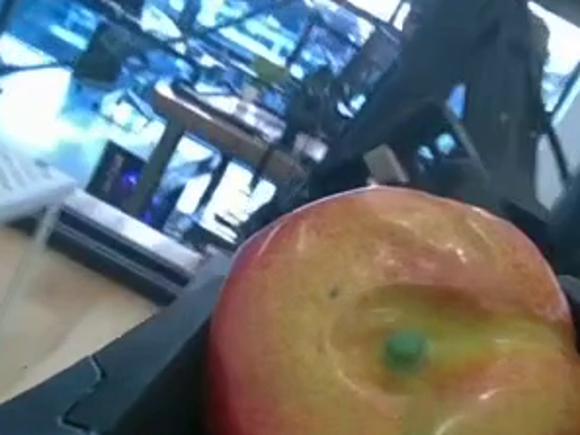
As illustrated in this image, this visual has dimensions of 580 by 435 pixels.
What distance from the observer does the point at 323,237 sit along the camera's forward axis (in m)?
0.09

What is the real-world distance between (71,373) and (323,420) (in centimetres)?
2.9

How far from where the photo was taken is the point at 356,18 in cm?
398.3

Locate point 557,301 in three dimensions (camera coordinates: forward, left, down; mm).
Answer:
(88, -38, 12)

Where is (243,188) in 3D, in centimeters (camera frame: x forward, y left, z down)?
(311.6, 22.1, -14.5)

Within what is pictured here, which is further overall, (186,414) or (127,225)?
(127,225)

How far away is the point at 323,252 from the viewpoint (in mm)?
85

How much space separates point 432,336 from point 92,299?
56.7 cm

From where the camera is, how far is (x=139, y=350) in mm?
77

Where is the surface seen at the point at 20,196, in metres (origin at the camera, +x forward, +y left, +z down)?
(0.378, 0.154, -0.013)

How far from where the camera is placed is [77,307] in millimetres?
579

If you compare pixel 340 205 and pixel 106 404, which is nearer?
pixel 106 404

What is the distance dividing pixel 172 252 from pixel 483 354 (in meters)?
0.70

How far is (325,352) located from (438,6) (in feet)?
1.37

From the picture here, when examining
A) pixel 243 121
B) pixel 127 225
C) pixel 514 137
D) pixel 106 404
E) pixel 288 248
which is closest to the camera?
pixel 106 404

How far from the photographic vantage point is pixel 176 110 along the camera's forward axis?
1900 mm

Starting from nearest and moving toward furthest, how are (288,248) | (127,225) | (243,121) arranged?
(288,248)
(127,225)
(243,121)

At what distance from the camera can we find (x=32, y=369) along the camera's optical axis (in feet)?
1.54

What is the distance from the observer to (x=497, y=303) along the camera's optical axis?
8.2 cm

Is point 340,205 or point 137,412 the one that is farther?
point 340,205

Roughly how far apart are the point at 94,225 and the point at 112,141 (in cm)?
190.9

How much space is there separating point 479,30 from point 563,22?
13.571 ft

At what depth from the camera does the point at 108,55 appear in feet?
14.01
